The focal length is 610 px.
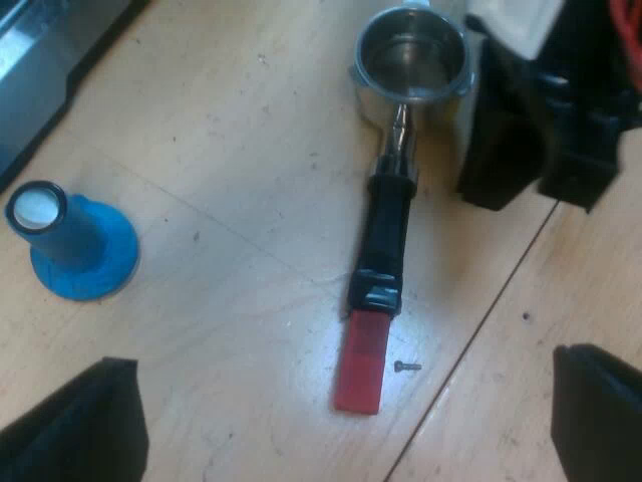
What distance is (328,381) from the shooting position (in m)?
0.305

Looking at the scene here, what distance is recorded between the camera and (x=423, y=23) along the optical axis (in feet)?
1.060

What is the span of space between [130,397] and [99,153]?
245 mm

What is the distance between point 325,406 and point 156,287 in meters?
0.105

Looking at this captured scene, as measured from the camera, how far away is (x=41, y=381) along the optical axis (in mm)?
297

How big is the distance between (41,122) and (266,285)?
142 millimetres

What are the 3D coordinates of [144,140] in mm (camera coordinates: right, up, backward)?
(-100, 63, -332)

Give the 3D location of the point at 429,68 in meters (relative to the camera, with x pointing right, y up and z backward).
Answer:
(0.055, 0.102, -0.333)

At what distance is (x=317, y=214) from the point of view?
0.327 meters

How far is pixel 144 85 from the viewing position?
33.9cm

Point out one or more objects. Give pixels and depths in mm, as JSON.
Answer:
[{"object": "blue tamper", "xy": [78, 246], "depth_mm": 270}, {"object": "desk", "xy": [231, 171], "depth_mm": 330}, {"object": "holder", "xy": [387, 216], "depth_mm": 307}]

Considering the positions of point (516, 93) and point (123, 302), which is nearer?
point (516, 93)

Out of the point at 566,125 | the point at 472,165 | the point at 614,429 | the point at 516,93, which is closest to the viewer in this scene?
the point at 614,429

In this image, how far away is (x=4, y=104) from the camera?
0.287 meters

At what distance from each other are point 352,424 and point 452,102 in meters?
0.172

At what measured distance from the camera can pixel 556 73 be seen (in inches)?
8.36

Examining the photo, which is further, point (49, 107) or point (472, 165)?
point (49, 107)

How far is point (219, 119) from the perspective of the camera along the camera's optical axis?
1.106 ft
